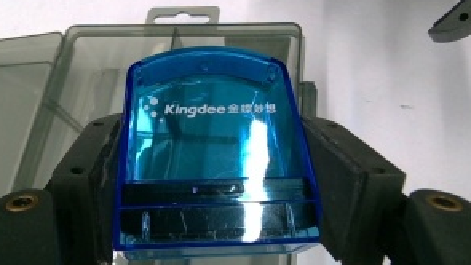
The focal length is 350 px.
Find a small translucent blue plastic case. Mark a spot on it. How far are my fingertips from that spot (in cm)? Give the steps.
Where the fingertips would meet: at (219, 148), depth ≈ 11.2 cm
Small translucent blue plastic case: at (217, 192), depth ≈ 8.8 cm
Ahead = object depth − fingertip depth = 8.8 − 11.2 = -2.4 cm
Right of the fingertips ≈ -0.2 cm
Down from the fingertips ≈ 1.1 cm
Total distance = √(ahead² + right² + down²) = √((-2.4)² + (-0.2)² + 1.1²) = 2.6 cm
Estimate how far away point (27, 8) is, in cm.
27.2
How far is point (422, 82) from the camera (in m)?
0.190
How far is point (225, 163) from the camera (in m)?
0.092
